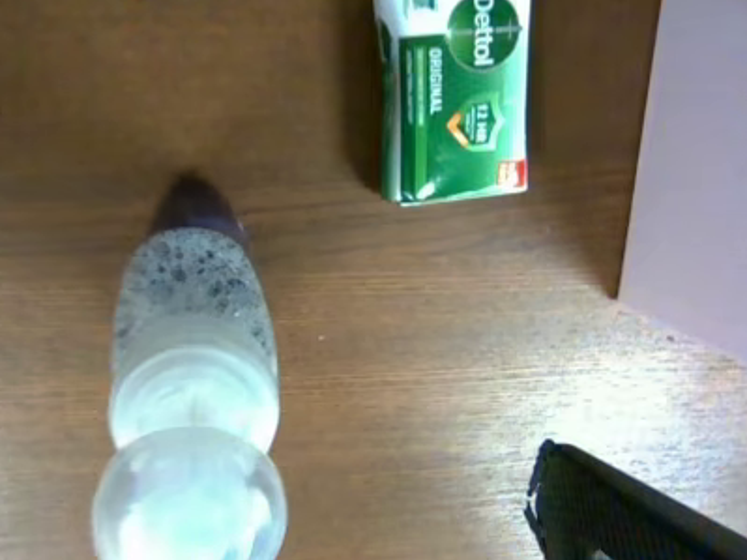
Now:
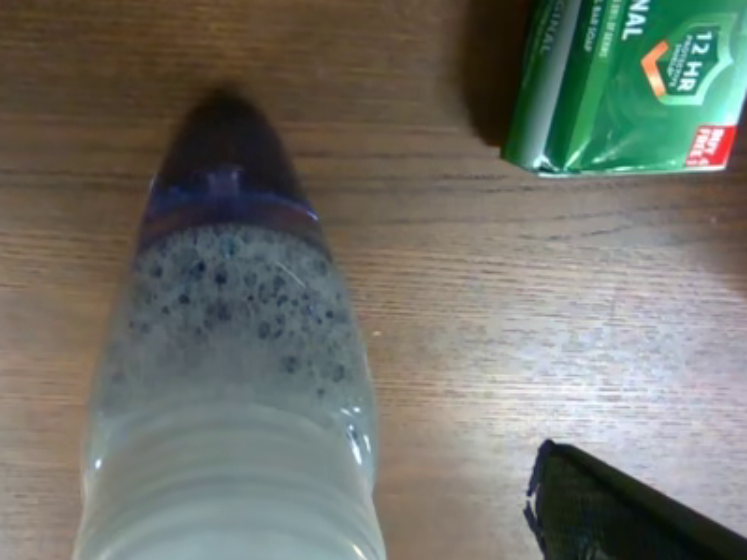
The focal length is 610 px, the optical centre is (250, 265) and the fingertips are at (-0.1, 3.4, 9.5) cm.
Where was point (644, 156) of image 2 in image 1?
[469, 185]
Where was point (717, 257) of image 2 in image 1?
[560, 256]
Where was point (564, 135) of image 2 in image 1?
[411, 177]
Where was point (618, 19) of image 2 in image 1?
[425, 102]
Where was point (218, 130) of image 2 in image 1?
[185, 199]
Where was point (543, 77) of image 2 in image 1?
[391, 142]
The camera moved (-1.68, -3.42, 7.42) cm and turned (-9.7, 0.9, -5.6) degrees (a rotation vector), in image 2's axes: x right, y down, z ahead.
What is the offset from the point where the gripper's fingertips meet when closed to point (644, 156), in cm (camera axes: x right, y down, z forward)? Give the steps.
Same point in image 1: (469, 185)
Lens distortion: small
Corrected for the turn = (469, 185) rotated by (9.7, -0.9, 5.6) degrees = (478, 100)
Shift in x = 478 − 644 = -166 px
Pixels from centre = 478 − 250 = 228 px
Depth = (focal length × move right − pixels from centre × move ahead) ÷ shift = (610 × (-1.68) − 228 × 7.42) ÷ (-166) = (-1024.8 − 1691.76) ÷ (-166) = -2716.56 ÷ (-166) = 16.4 cm
Right of the camera ≈ 10.8 cm
Down from the camera ≈ -3.0 cm
From the fingertips = (right, down, depth) − fingertips = (10.8, -3.0, 16.4) − (-0.1, 3.4, 9.5) = (10.9, -6.4, 6.9) cm
Between the fingers? no
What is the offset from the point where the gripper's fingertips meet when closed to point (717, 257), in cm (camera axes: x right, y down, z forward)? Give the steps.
Same point in image 1: (560, 256)
Lens distortion: small
Corrected for the turn = (560, 256) rotated by (9.7, -0.9, 5.6) degrees = (556, 182)
Shift in x = 556 − 717 = -161 px
Pixels from centre = 556 − 250 = 306 px
Depth = (focal length × move right − pixels from centre × move ahead) ÷ shift = (610 × (-1.68) − 306 × 7.42) ÷ (-161) = (-1024.8 − 2270.52) ÷ (-161) = -3295.32 ÷ (-161) = 20.5 cm
Right of the camera ≈ 16.0 cm
Down from the camera ≈ -0.3 cm
From the fingertips = (right, down, depth) − fingertips = (16.0, -0.3, 20.5) − (-0.1, 3.4, 9.5) = (16.1, -3.7, 11.0) cm
Between the fingers? no
